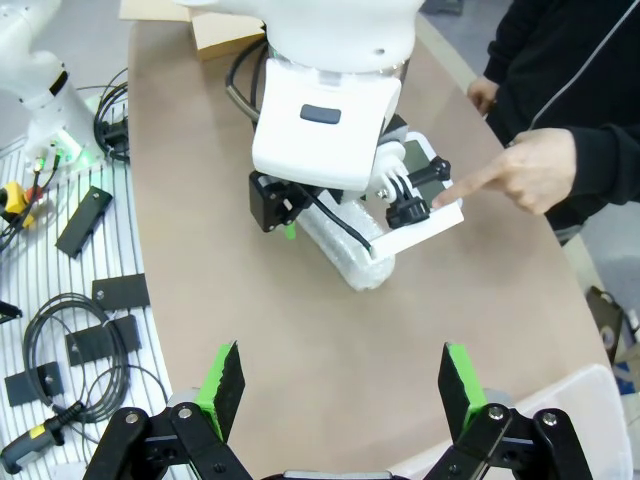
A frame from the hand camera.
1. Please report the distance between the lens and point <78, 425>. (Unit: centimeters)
About 47.1 centimeters.
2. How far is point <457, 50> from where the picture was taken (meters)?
About 1.872 meters.
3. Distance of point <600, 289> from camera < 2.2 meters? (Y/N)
Y.
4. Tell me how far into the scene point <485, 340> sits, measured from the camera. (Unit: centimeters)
About 43.4 centimeters.
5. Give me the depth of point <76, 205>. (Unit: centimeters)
About 63.9 centimeters.
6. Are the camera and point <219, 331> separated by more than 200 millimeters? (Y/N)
Y.
